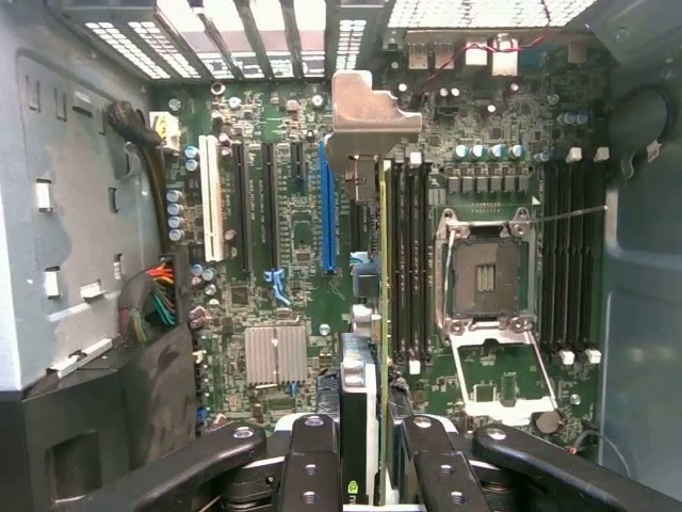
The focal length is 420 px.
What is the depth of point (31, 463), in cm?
16.4
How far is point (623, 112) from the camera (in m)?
0.286
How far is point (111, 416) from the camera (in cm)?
18.9
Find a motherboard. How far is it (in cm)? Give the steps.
Position in the image: (273, 232)
Endpoints: (170, 232), (599, 246)
Size in the image = √((599 - 170)² + (246 - 232)²) = 429 px
Physical size ≈ 31.4 cm
Depth = focal length · physical size / size in the image = 420 · 31.4 / 429 = 30.7 cm
